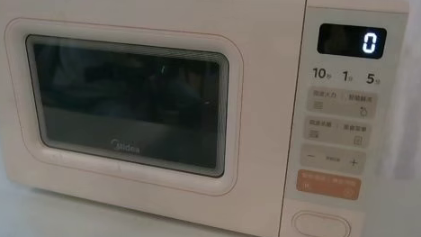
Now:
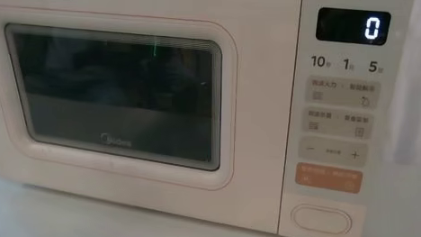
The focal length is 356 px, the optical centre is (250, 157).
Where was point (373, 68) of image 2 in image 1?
[371, 80]
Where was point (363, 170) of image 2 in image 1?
[362, 177]
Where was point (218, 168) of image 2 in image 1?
[222, 174]
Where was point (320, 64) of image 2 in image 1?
[321, 76]
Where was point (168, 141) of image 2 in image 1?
[175, 148]
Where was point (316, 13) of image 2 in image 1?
[317, 29]
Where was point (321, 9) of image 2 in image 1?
[322, 25]
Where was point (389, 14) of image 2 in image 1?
[385, 30]
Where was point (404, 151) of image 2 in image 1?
[403, 167]
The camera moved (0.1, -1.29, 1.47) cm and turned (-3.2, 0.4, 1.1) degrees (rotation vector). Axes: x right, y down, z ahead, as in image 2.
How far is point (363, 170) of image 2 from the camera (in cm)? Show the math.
In image 1: (362, 177)
Lens distortion: small
Without the rotation = (362, 177) rotated by (3.2, -0.4, -1.1) degrees = (359, 155)
Parallax in y = 155 - 170 = -15 px
Pixels from centre = 155 - 157 = -2 px
Depth = (focal length · move down - pixels from centre · move ahead) / parallax = (356 · (-1.29) - (-2) · 1.47) / (-15) = (-459.24 - (-2.94)) / (-15) = -456.3 / (-15) = 30.4 cm
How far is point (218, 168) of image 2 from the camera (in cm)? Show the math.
In image 1: (222, 174)
Lens distortion: small
Without the rotation = (222, 174) rotated by (3.2, -0.4, -1.1) degrees = (220, 155)
Parallax in y = 155 - 168 = -13 px
Pixels from centre = 155 - 157 = -2 px
Depth = (focal length · move down - pixels from centre · move ahead) / parallax = (356 · (-1.29) - (-2) · 1.47) / (-13) = (-459.24 - (-2.94)) / (-13) = -456.3 / (-13) = 35.1 cm
